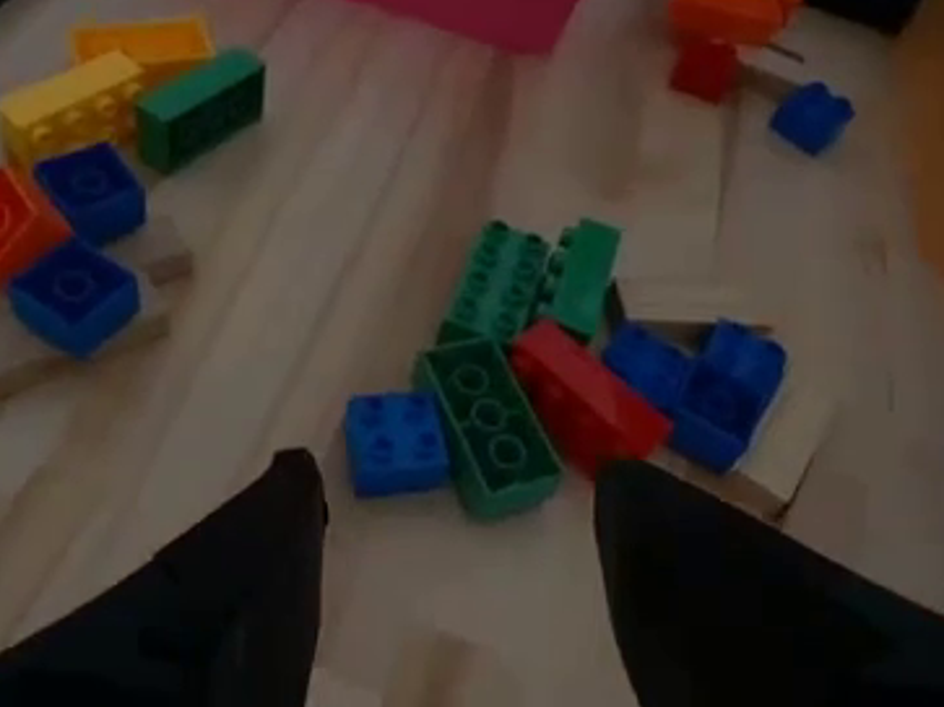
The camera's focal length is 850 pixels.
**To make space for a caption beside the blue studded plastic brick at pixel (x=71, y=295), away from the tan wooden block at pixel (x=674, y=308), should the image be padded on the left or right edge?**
Left

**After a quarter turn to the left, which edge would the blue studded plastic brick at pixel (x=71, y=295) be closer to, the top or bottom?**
Bottom

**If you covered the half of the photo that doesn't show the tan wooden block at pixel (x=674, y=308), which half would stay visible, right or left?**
Right

